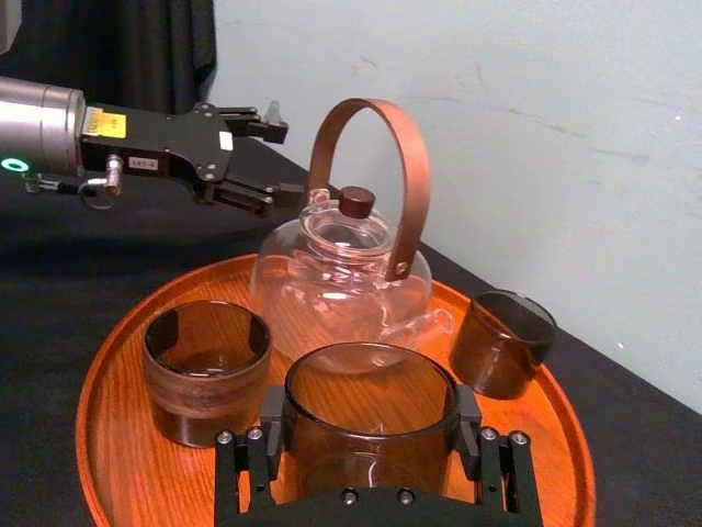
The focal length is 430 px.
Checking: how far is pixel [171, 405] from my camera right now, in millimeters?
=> 227 millimeters
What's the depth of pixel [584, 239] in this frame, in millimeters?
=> 422 millimeters
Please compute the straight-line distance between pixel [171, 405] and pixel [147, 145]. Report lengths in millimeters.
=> 179 millimeters
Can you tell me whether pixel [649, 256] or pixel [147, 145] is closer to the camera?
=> pixel [147, 145]
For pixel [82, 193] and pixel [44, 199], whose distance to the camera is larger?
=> pixel [44, 199]
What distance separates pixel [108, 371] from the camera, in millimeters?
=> 285 millimeters
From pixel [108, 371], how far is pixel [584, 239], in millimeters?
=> 425 millimeters
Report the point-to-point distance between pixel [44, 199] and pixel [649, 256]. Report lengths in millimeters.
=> 627 millimeters
